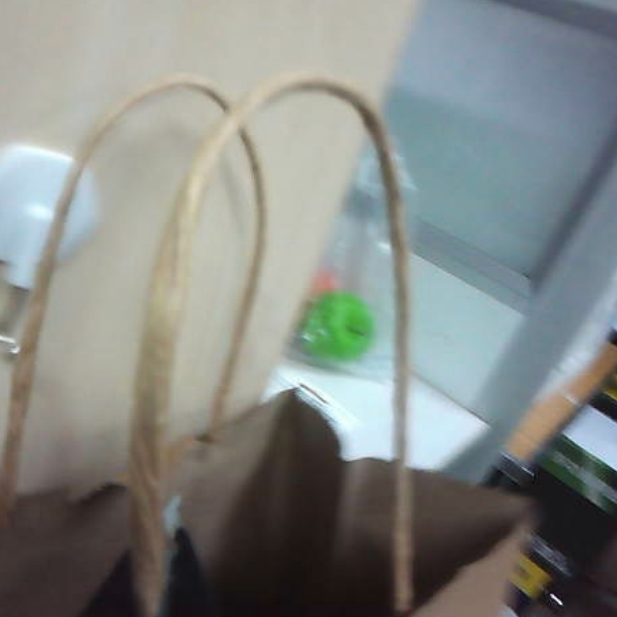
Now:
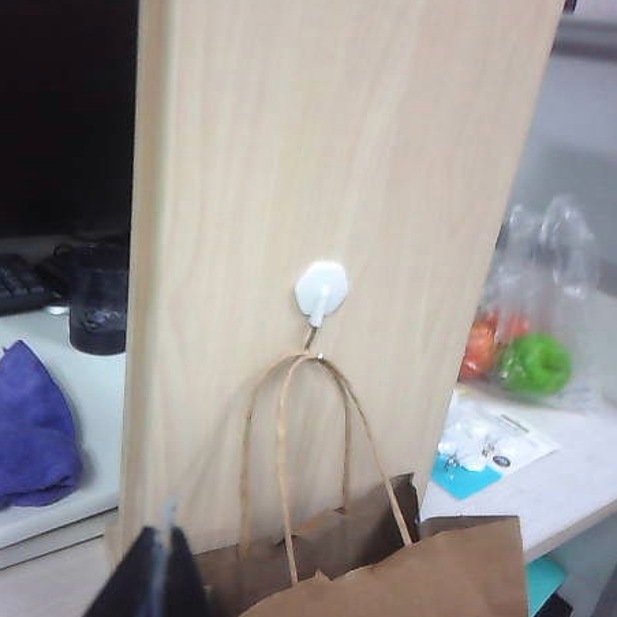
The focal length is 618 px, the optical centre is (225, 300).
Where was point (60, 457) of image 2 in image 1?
out of view
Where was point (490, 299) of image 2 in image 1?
hidden
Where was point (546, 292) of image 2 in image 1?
[359, 246]
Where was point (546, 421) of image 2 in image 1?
[344, 390]
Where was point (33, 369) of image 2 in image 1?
out of view
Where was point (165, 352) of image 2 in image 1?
out of view
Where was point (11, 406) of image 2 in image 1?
out of view
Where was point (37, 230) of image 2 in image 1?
out of view
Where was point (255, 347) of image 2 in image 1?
out of view
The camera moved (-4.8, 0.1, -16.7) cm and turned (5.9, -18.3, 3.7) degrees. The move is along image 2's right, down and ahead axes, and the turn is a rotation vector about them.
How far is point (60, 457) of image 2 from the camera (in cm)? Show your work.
Match in image 1: out of view, so can't triangulate
Depth by eye ≈ 45.3 cm
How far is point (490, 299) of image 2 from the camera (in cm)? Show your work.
Match in image 1: hidden, so can't triangulate
Depth by eye ≈ 76.2 cm
